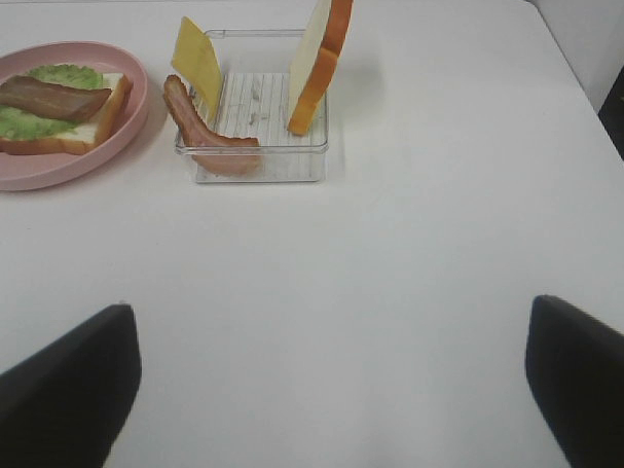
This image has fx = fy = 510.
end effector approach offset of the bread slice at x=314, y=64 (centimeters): 36.2
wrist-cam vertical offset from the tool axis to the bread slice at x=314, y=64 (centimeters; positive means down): -2.5
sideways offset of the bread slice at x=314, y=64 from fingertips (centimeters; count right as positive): -0.6
